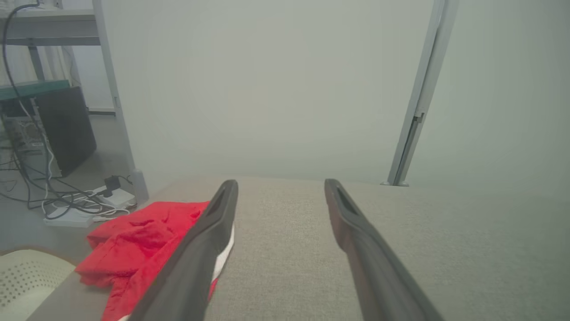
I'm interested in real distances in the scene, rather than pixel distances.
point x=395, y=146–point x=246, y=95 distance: 0.544 m.
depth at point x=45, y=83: 1.011 m.
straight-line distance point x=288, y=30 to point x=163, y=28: 0.365 m.
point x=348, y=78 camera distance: 0.678 m.
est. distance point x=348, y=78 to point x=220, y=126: 0.447 m.
